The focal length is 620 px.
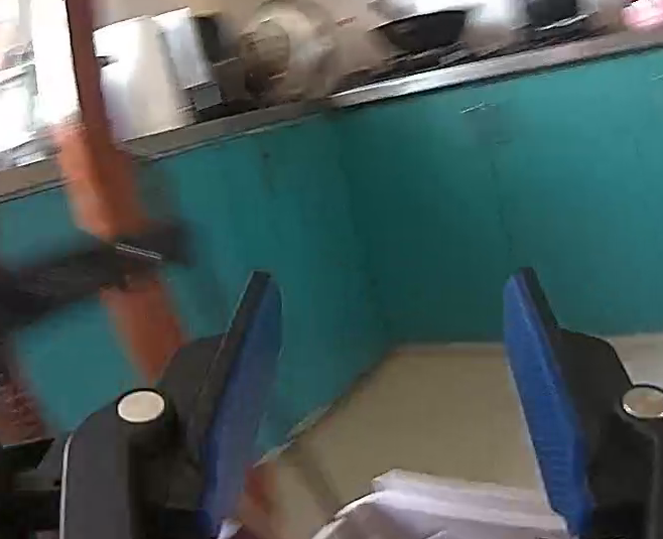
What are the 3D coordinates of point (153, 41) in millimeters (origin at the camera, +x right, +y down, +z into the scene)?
(-392, -471, 1234)

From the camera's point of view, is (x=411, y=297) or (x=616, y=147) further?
(x=411, y=297)

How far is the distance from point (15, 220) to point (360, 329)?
103.3 cm

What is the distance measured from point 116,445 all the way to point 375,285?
5.709 feet

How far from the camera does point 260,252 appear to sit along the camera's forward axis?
1412 mm

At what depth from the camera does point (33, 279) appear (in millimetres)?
165

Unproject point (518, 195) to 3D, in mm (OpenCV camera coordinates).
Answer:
(465, -176, 1493)

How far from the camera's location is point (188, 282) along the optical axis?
48.55 inches

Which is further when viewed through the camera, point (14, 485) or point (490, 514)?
point (490, 514)

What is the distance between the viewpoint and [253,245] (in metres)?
1.390

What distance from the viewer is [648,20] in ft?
4.136

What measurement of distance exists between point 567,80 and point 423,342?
0.852 meters

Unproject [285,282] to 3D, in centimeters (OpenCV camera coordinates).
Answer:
(-10.9, 3.3, 148.2)

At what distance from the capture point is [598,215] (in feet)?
4.604

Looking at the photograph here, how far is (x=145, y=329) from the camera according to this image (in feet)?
1.365

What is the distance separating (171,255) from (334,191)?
1.410 meters

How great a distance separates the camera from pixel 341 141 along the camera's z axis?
67.00 inches

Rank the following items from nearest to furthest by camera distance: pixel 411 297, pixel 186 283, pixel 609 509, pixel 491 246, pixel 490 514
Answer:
1. pixel 609 509
2. pixel 490 514
3. pixel 186 283
4. pixel 491 246
5. pixel 411 297

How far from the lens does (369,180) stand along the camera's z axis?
1.698 meters

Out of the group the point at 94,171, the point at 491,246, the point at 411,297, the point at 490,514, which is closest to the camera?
the point at 490,514

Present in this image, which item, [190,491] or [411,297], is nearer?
[190,491]

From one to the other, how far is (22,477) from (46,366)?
988 millimetres

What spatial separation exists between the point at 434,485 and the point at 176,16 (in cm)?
122.5
